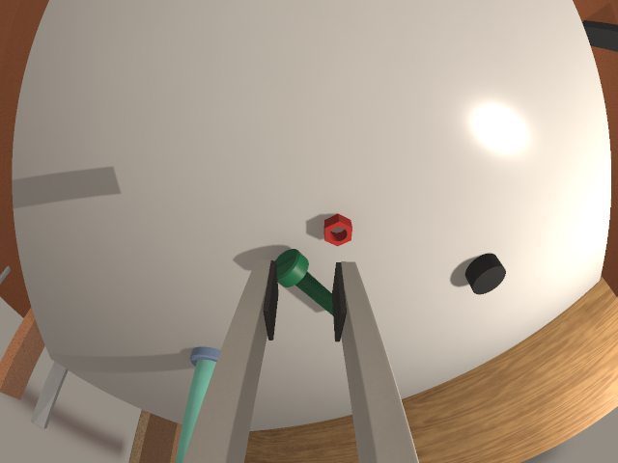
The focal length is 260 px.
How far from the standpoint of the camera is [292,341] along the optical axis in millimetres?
389

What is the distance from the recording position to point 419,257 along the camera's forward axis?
28.0cm

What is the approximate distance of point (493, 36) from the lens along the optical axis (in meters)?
0.135

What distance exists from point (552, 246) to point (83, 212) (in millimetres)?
659

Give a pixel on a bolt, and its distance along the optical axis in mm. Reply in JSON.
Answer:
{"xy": [294, 271], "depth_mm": 244}

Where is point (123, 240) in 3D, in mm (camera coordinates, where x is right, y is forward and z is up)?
(-231, 267, -11)

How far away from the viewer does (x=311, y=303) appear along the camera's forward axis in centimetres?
32.7

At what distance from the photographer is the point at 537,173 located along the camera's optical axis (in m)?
0.209

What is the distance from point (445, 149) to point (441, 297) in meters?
0.219

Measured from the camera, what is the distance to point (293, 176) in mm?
222

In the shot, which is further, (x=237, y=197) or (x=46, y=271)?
(x=46, y=271)

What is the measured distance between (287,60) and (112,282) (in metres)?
0.384

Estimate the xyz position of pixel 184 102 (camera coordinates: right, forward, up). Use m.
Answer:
(-0.102, 0.179, 0.106)

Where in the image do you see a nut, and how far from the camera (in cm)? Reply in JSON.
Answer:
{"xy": [341, 235], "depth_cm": 25.3}

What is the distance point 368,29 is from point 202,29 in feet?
0.409

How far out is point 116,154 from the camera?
0.201 meters

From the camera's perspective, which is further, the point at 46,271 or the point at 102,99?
the point at 46,271

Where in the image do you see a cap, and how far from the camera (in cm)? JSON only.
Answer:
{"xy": [485, 273], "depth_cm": 26.4}

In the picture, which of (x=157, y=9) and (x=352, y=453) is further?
(x=352, y=453)

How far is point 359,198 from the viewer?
23.5 cm
